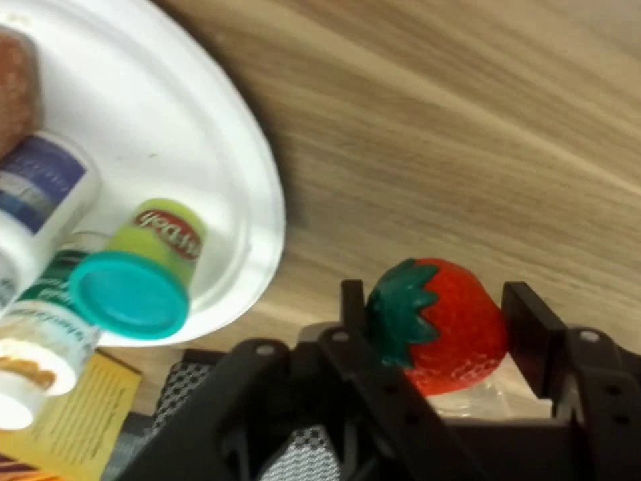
Q1. How far away does the white bottle at pixel (27, 194) sit from the point where this was shot?
[1] 98 mm
[2] 200 mm
[3] 140 mm
A1. 2

Q2. Tell me the distance from the viewpoint to the green-labelled bottle at pixel (42, 327).
[1] 890 mm
[2] 351 mm
[3] 221 mm
[4] 559 mm
A2. 3

Q3. So how far away from us is the teal-lidded pot at pixel (147, 263) in this picture?
[1] 107 mm
[2] 799 mm
[3] 408 mm
[4] 209 mm
A3. 4

Q4. Tell me if point (440, 39) is farther away than point (70, 262).
[1] No
[2] Yes
A4. 1

Q5. whats closer to the camera point (477, 121) or point (465, 451)
[1] point (477, 121)
[2] point (465, 451)
A5. 2

Q6. Let me know whether point (45, 85) is farther from the camera than 500 mm.
[1] Yes
[2] No
A6. 2

Q7. Give me the depth of point (129, 25).
[1] 54 mm
[2] 179 mm
[3] 30 mm
[4] 99 mm
A7. 2

Q8. So how far away from us is point (221, 190) in this picture?
[1] 684 mm
[2] 406 mm
[3] 241 mm
A8. 3

